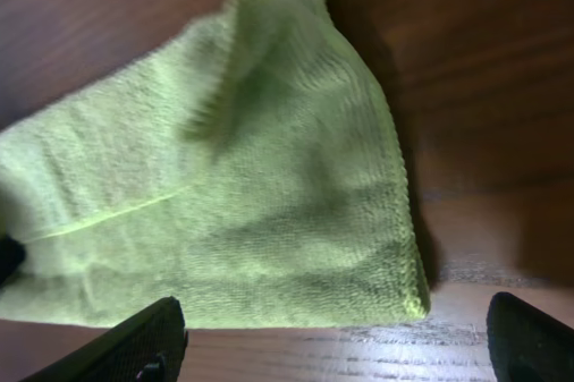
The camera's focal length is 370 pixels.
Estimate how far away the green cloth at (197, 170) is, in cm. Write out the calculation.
Real size ≈ 12.1 cm
Edges: (195, 20), (200, 326)
Size in the image = √((200 - 195)² + (326 - 20)²) = 306 px
Depth = focal length × real size / size in the image = 370 × 12.1 / 306 = 14.6 cm
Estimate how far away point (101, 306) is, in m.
0.185
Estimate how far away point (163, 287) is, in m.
0.164
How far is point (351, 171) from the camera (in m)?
0.120
